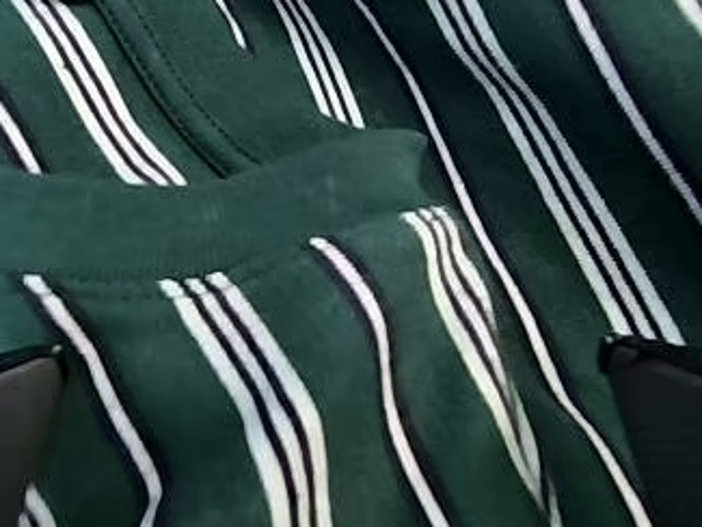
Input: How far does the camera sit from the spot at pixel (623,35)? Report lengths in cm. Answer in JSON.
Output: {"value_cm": 12.0}
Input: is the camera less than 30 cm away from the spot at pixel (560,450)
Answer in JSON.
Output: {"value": true}
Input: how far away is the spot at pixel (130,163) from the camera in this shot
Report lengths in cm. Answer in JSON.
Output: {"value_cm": 13.8}
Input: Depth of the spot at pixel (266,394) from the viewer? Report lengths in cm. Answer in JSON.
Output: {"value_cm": 10.7}
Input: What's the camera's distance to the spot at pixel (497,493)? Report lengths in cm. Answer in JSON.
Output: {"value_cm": 10.8}
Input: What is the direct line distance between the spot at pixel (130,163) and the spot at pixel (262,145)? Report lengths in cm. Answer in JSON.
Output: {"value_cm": 2.8}
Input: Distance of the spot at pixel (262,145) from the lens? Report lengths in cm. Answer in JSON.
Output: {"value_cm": 14.6}
